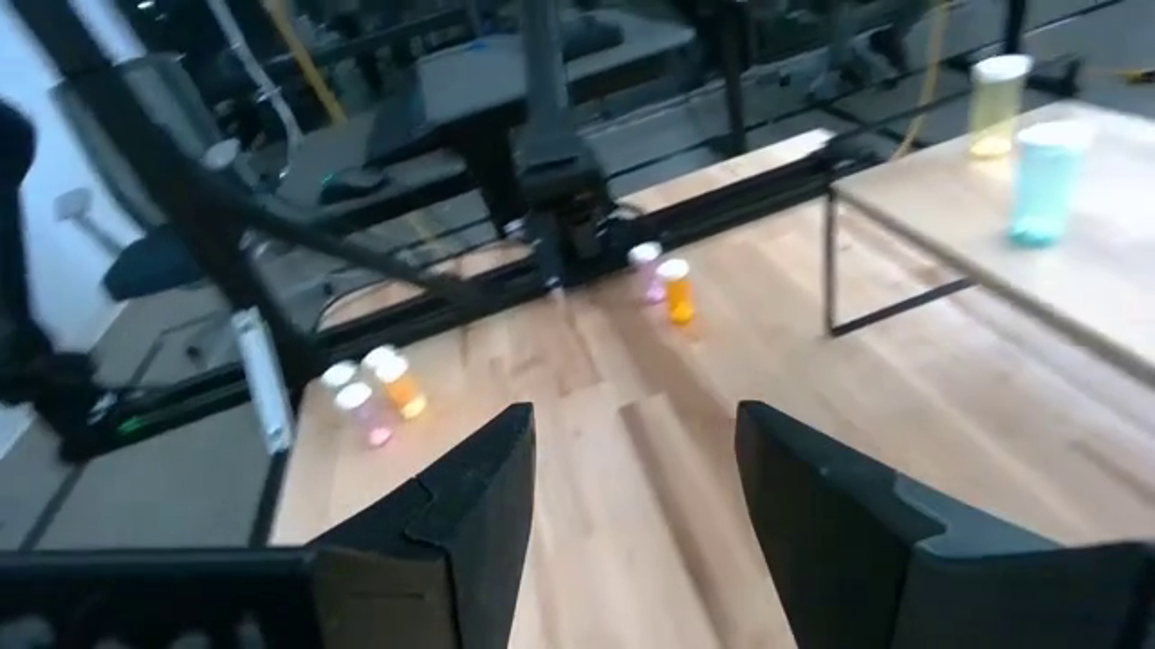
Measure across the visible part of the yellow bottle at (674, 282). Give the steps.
Real span ≈ 6.6 cm
Edges: (671, 258), (680, 323)
Span in the image = √((680 − 671)² + (323 − 258)²) = 66 px
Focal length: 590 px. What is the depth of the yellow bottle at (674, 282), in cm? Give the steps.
Distance = focal length × real span / span in the image = 590 × 6.6 / 66 = 59.0 cm
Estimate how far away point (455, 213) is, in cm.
102.7
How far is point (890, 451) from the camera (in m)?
0.415
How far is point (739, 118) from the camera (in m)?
2.770
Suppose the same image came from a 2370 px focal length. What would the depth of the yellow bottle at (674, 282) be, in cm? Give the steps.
Distance = focal length × real span / span in the image = 2370 × 6.6 / 66 = 237.0 cm
